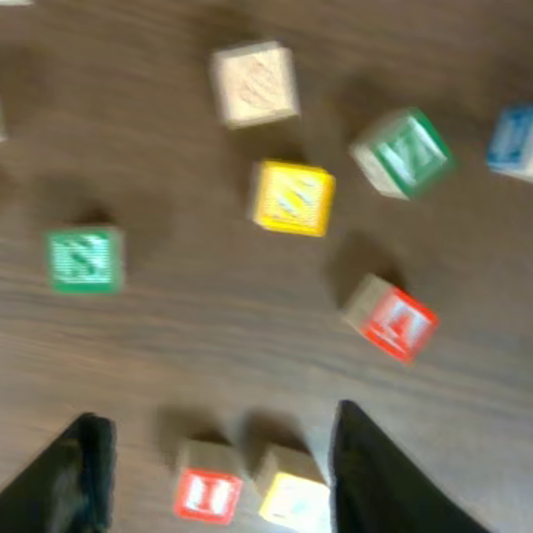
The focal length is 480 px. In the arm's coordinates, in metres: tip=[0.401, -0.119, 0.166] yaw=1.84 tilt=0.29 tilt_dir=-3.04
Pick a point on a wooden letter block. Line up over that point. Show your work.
Wooden letter block: pixel (393, 320)
Going straight down, the gripper lands at: (186, 275)
Offset right in the image: about 0.106 m
Offset up in the image: about -0.017 m
Image right, in the arm's axes = (cos(yaw), sin(yaw)) = (cos(1.84), sin(1.84)) = (-0.266, 0.964)
Image up, in the arm's axes = (-sin(yaw), cos(yaw)) = (-0.964, -0.266)
Move = offset right * image right + offset up * image up = 0.106 * (-0.266, 0.964) + (-0.017) * (-0.964, -0.266) = (-0.012, 0.107) m
Target = tip + move = (0.401, -0.119) + (-0.012, 0.107) = (0.389, -0.012) m
Length of the move = sqrt((-0.012)^2 + 0.107^2) = 0.108 m
Lined up before moving (within 0.02 m)? 0.108 >= 0.02, so no
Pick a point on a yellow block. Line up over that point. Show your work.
Yellow block: pixel (295, 187)
Going straight down, the gripper lands at: (186, 275)
Offset right in the image: about 0.051 m
Offset up in the image: about 0.049 m
Image right, in the arm's axes = (cos(yaw), sin(yaw)) = (cos(1.84), sin(1.84)) = (-0.266, 0.964)
Image up, in the arm's axes = (-sin(yaw), cos(yaw)) = (-0.964, -0.266)
Move = offset right * image right + offset up * image up = 0.051 * (-0.266, 0.964) + 0.049 * (-0.964, -0.266) = (-0.061, 0.036) m
Target = tip + move = (0.401, -0.119) + (-0.061, 0.036) = (0.340, -0.083) m
Length of the move = sqrt((-0.061)^2 + 0.036^2) = 0.071 m
Lined up before moving (within 0.02 m)? 0.071 >= 0.02, so no
